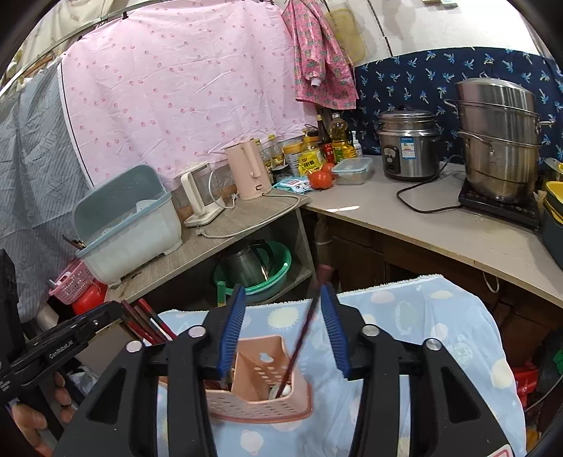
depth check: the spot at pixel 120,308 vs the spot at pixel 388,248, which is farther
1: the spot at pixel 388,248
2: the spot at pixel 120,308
1
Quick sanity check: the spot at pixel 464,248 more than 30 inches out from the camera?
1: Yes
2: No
2
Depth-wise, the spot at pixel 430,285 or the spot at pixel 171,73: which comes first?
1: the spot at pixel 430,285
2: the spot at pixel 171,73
1
